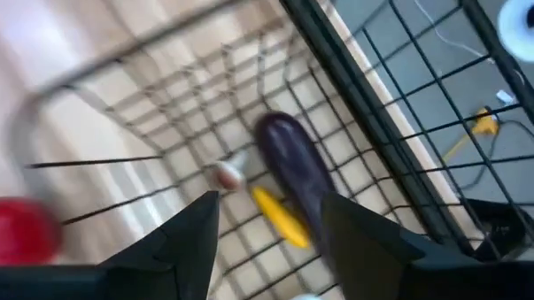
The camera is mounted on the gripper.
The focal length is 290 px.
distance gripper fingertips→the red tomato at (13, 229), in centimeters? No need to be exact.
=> 18 cm
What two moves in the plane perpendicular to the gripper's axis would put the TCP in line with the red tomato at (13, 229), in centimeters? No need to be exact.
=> 16 cm to the left, then 5 cm down
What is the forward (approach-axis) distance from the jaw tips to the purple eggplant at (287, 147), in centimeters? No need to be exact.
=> 11 cm
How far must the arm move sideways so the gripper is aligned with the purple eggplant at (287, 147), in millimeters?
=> 17 mm to the right
